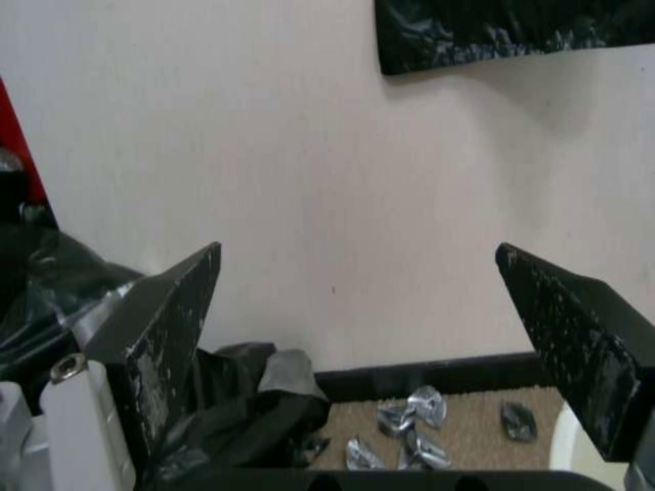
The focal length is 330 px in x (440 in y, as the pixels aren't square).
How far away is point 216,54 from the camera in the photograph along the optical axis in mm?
371

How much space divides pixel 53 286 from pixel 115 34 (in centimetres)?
22.2

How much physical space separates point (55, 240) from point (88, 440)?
0.480 metres

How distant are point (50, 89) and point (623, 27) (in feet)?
1.978

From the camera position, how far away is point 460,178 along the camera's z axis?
16.53 inches

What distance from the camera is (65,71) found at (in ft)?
1.243

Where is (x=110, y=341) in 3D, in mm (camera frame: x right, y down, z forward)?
(-50, 16, 76)

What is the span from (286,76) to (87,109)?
0.242 metres

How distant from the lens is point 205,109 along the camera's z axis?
0.393m

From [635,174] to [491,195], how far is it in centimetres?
17.1

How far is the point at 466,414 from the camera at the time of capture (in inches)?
20.42

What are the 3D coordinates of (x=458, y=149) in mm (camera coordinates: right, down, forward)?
(159, -92, 407)

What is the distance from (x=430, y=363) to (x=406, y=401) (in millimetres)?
63

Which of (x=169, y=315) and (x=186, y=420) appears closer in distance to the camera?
(x=169, y=315)

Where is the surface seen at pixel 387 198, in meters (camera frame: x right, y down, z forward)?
(0.076, -0.050, 0.432)

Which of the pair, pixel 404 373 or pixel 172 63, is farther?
pixel 404 373

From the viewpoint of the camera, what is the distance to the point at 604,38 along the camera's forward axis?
12.24 inches

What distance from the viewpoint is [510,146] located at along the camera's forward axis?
0.403m

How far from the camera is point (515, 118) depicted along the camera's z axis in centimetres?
39.1

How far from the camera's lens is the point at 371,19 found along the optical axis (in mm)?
357

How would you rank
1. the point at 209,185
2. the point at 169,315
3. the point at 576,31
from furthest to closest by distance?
the point at 209,185 → the point at 576,31 → the point at 169,315

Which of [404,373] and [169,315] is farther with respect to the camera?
[404,373]

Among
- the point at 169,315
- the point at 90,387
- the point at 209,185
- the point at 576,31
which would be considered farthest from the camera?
the point at 209,185
